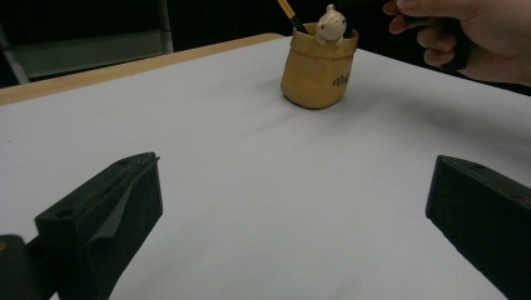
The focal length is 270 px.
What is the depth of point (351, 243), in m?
0.177
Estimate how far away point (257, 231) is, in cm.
17.8
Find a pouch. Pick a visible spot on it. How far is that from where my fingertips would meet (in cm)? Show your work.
Where the fingertips would meet: pixel (289, 168), depth ≈ 11.4 cm
Pouch: pixel (316, 76), depth ≈ 29.1 cm
Forward = object depth − fingertip depth = 29.1 − 11.4 = 17.7 cm
Right of the fingertips ≈ 4.4 cm
Down from the fingertips ≈ -8.6 cm
Total distance = √(forward² + right² + down²) = √(17.7² + 4.4² + (-8.6)²) = 20.2 cm
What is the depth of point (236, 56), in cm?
43.9
